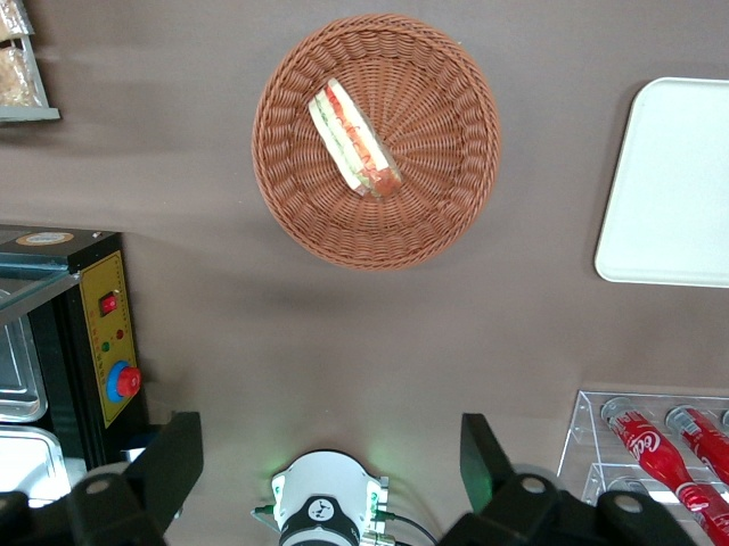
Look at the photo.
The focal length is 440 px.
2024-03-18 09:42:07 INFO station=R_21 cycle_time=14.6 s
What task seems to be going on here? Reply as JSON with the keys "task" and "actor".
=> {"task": "handling or serving food", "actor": "robot"}
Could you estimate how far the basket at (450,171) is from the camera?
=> The depth is 56.9 cm.
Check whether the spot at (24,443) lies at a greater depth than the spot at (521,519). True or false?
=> True.
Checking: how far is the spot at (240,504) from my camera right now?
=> It's roughly 79.3 cm from the lens.
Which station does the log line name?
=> R_21
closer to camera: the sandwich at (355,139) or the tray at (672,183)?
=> Pretty sure it's the sandwich.
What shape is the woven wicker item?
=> Round, like a shallow bowl
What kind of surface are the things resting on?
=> They are on a plain, smooth grey-brown surface.
